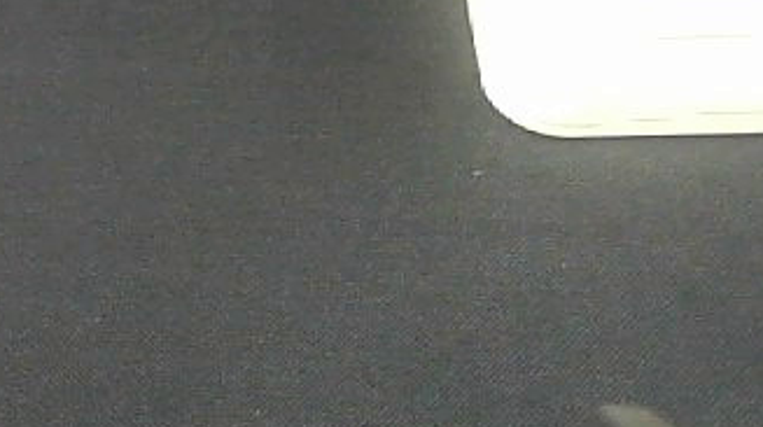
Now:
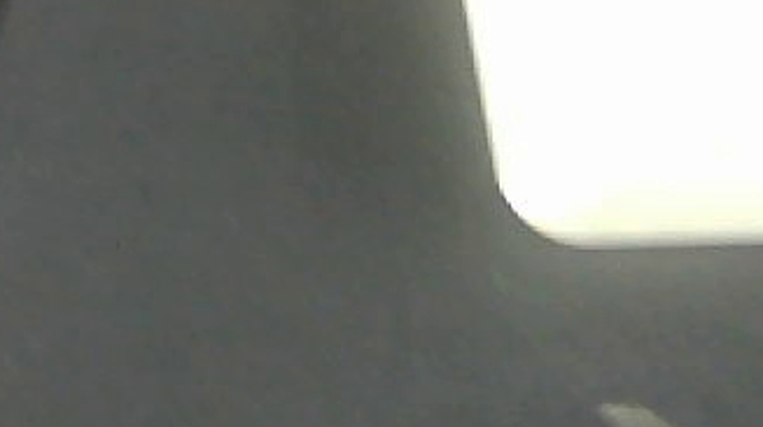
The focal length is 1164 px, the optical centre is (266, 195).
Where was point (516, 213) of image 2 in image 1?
[496, 108]
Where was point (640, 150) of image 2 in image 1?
[625, 34]
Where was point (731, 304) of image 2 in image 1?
[712, 198]
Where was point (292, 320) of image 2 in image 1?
[267, 212]
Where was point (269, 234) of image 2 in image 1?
[244, 128]
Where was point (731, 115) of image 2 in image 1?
out of view
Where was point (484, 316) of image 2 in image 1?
[462, 208]
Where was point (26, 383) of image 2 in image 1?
out of view
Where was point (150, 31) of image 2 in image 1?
out of view
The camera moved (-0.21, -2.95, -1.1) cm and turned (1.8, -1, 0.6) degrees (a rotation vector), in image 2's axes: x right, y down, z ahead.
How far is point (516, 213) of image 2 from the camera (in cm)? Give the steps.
Match in image 1: (496, 108)
Lens distortion: small
Corrected for the turn = (496, 108) rotated by (-1.8, 1, -0.6) degrees = (516, 142)
Parallax in y = 142 - 213 = -71 px
Pixels from centre = 142 - 195 = -53 px
Depth = (focal length * move down - pixels from centre * move ahead) / parallax = (1164 * (-2.95) - (-53) * (-1.1)) / (-71) = (-3433.8 - 58.3) / (-71) = -3492.1 / (-71) = 49.2 cm
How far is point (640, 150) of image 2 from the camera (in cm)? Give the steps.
Match in image 1: (625, 34)
Lens distortion: small
Corrected for the turn = (625, 34) rotated by (-1.8, 1, -0.6) degrees = (644, 66)
Parallax in y = 66 - 150 = -84 px
Pixels from centre = 66 - 195 = -129 px
Depth = (focal length * move down - pixels from centre * move ahead) / parallax = (1164 * (-2.95) - (-129) * (-1.1)) / (-84) = (-3433.8 - 141.9) / (-84) = -3575.7 / (-84) = 42.6 cm
